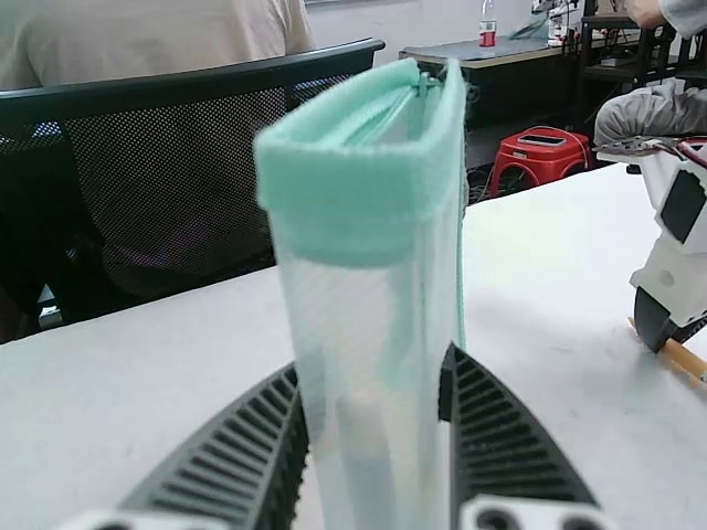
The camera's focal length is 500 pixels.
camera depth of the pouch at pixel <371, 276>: 3 inches.
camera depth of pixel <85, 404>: 14 inches.
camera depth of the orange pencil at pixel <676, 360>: 13 inches.
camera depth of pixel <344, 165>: 3 inches.
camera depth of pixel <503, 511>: 3 inches.
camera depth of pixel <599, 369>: 14 inches.
